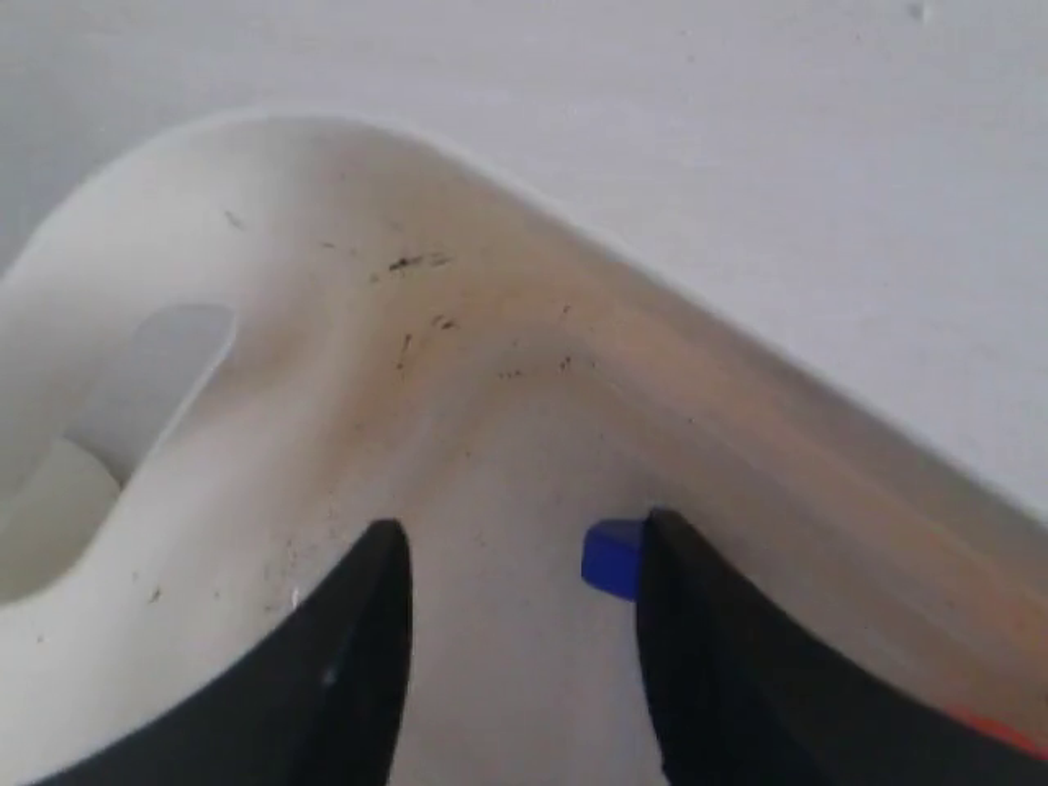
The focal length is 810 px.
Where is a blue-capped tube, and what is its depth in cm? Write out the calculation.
Pixel: (611, 560)
Endpoints: (608, 593), (614, 520)
Apparent size = √((614 − 608)² + (593 − 520)²) = 73 px
Real size ≈ 2.1 cm
Distance = focal length × real size / apparent size = 810 × 2.1 / 73 = 23.3 cm
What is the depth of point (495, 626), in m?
0.241
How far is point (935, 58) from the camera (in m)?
0.225
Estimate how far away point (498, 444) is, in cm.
24.5
